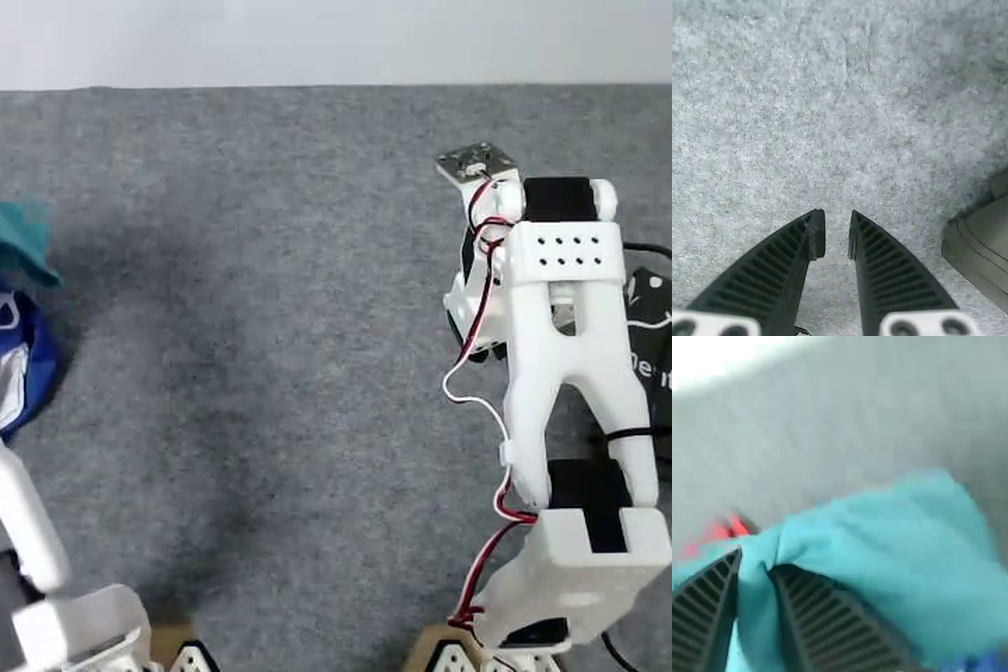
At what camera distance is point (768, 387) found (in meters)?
0.452

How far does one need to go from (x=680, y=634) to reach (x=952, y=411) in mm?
309

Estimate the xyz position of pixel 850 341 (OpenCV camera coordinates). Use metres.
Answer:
(0.010, -0.158, 0.419)

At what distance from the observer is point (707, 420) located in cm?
47.9

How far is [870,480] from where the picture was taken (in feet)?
1.211

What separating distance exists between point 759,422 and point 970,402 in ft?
0.676

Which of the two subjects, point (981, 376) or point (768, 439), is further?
point (768, 439)

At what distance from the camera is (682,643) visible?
8.9 cm

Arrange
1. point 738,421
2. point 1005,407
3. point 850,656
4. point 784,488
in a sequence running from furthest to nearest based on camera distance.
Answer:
1. point 738,421
2. point 784,488
3. point 1005,407
4. point 850,656

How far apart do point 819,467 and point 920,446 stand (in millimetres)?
91

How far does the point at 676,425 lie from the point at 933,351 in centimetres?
30.4

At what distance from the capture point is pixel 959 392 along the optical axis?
357mm

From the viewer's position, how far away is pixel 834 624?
0.098 meters

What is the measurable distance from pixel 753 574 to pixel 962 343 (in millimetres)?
318

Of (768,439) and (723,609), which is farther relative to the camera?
(768,439)

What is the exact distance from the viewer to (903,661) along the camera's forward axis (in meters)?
0.087

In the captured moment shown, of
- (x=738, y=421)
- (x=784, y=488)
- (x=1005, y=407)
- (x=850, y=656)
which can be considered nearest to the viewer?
(x=850, y=656)

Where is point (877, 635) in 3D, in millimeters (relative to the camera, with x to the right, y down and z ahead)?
(8, 27, 94)

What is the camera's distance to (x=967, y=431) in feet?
1.135

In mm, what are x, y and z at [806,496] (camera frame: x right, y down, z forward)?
(-31, -6, 392)

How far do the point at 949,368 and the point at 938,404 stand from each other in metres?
0.033

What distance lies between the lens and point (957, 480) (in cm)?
33.8

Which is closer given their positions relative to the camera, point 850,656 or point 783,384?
point 850,656
